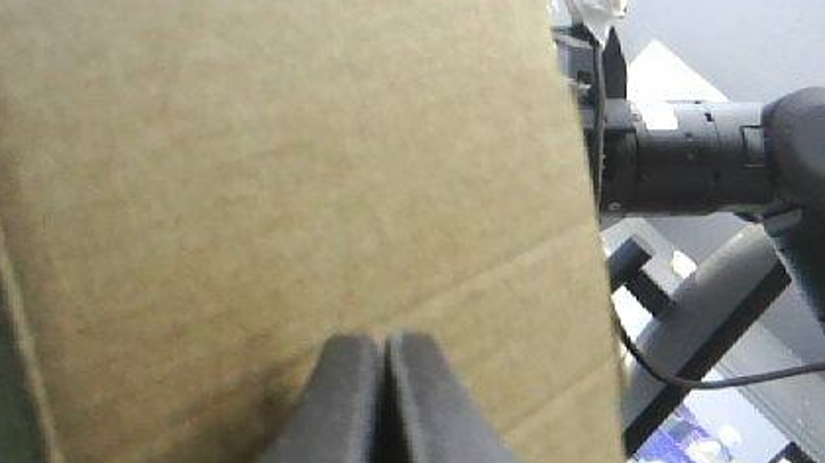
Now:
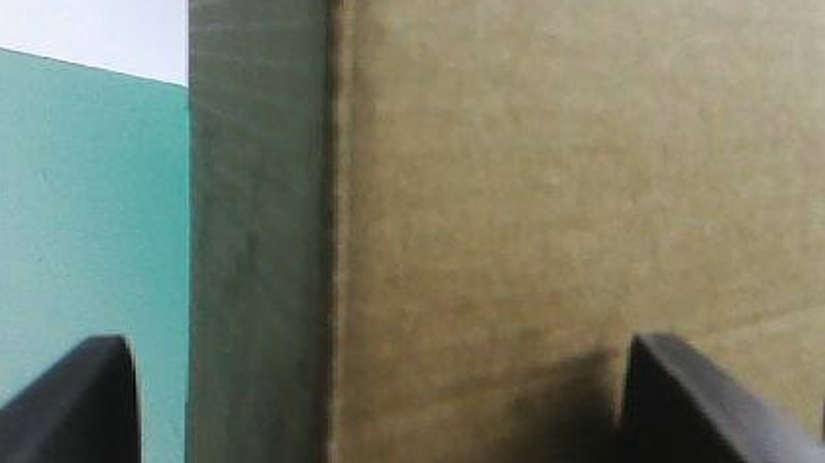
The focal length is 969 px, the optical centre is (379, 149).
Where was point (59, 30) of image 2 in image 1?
out of view
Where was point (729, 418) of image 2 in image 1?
on the gripper
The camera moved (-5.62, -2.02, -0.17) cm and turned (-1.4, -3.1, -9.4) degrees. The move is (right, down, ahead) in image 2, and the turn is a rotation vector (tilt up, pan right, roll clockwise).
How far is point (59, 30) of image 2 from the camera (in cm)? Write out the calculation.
In image 1: out of view, so can't triangulate
Depth ≈ 256.0 cm
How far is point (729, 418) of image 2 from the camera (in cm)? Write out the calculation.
In image 1: it moves with the camera, so can't triangulate
Depth ≈ 9.4 cm
